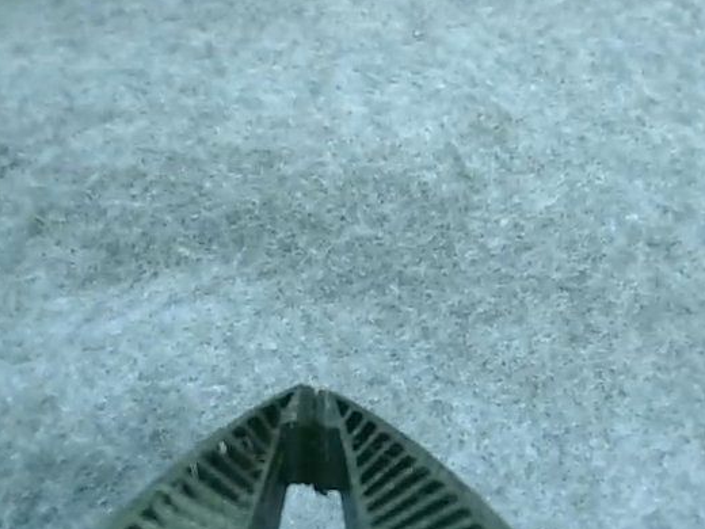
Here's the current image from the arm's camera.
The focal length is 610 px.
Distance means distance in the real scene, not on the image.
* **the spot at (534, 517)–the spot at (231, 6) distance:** 19.0 centimetres
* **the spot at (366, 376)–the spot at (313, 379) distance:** 1.5 centimetres
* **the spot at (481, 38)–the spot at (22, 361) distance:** 18.1 centimetres
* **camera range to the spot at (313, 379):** 16.5 centimetres
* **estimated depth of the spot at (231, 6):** 21.9 centimetres
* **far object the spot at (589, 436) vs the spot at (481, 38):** The spot at (481, 38)
